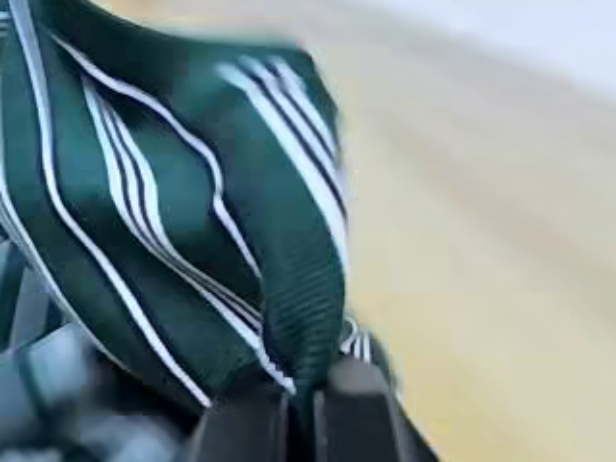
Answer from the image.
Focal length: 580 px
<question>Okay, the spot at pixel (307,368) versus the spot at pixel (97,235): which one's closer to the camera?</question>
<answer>the spot at pixel (307,368)</answer>
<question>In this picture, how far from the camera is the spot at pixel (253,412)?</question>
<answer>about 2.9 inches</answer>
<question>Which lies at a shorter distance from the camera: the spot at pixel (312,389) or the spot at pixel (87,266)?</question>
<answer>the spot at pixel (312,389)</answer>
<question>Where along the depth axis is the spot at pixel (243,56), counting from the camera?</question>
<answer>about 4.6 inches</answer>
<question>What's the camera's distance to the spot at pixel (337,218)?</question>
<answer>about 3.9 inches</answer>
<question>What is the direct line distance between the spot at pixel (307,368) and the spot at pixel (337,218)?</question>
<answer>about 1.1 inches</answer>
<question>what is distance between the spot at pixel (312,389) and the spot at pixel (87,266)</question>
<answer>about 2.7 inches</answer>
